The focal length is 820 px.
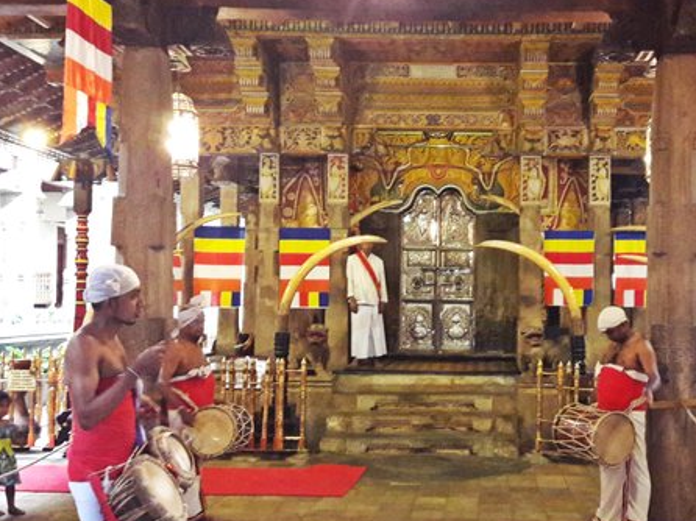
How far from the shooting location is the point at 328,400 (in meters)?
11.2

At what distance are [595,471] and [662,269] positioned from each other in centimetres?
333

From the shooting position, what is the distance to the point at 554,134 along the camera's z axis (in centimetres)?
1244

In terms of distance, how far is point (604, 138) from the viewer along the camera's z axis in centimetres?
1210

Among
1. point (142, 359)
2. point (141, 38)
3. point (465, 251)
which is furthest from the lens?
point (465, 251)

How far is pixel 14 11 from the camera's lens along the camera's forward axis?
8.31 m

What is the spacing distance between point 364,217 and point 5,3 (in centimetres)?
652

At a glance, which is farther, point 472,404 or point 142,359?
point 472,404

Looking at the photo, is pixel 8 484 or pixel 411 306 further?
pixel 411 306

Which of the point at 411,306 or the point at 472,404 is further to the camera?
the point at 411,306

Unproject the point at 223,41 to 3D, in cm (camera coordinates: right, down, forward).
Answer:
(-117, -211, 815)

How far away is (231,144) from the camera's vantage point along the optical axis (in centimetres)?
1313

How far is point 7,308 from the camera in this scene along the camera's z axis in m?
26.0

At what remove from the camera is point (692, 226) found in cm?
701

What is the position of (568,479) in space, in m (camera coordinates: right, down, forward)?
(2.47, 2.46, 9.01)

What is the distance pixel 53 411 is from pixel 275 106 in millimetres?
5240

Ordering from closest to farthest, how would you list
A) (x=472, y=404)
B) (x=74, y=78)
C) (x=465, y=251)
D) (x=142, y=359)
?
(x=142, y=359) → (x=74, y=78) → (x=472, y=404) → (x=465, y=251)

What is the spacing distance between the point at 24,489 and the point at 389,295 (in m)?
6.89

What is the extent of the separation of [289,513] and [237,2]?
192 inches

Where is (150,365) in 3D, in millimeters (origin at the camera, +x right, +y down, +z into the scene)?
(-1024, 554, 4487)

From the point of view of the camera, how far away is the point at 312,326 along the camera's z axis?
11710 mm

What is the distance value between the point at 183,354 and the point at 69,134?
2.20 m

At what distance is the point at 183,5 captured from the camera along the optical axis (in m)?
8.07
